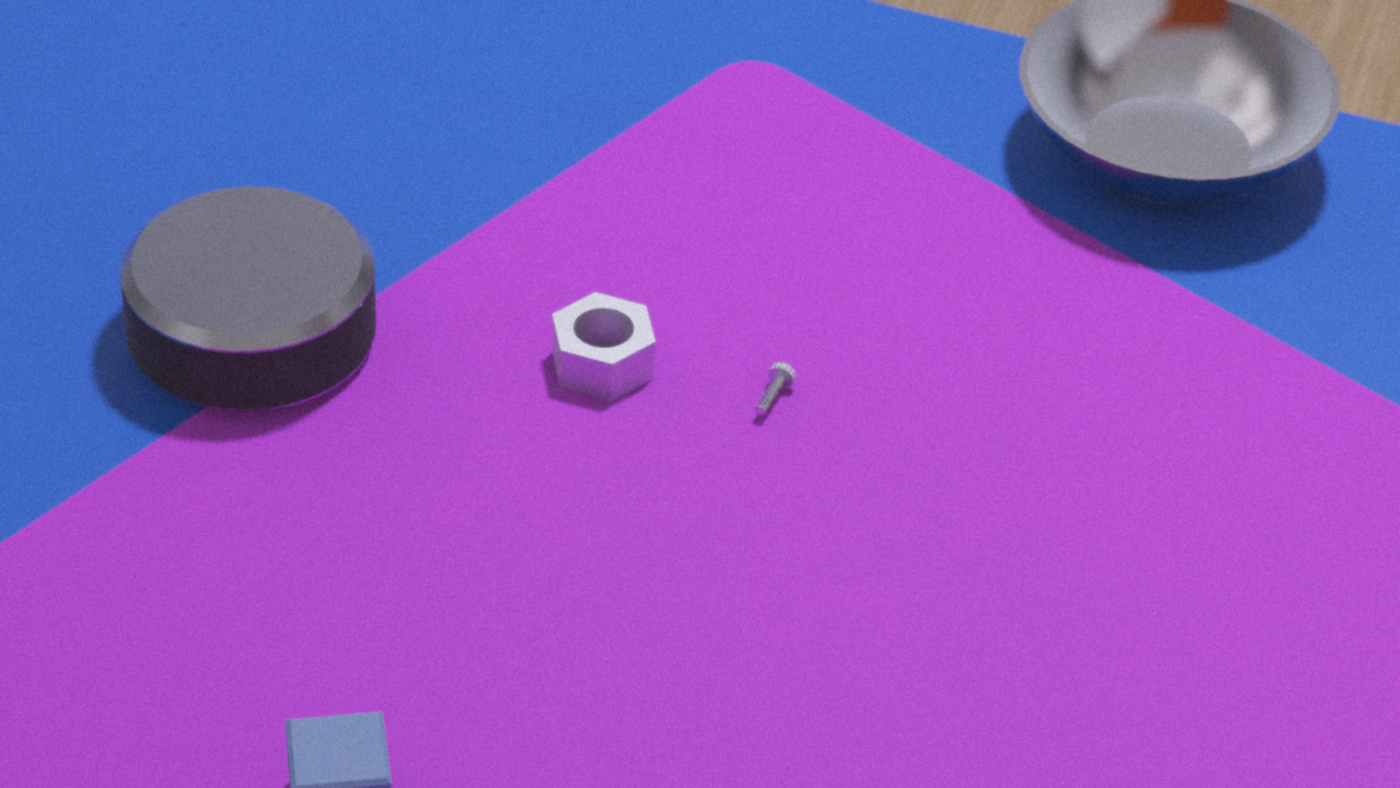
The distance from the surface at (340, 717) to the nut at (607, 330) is 8.5 in.
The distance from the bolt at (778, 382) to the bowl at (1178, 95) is 9.0 in.
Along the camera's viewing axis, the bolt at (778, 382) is 46.1 in out.
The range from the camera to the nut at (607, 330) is 46.7 in.
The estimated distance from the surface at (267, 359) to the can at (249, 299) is 0.9 in.
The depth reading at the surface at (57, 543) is 43.7 in.
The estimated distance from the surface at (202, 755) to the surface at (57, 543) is 4.1 in.
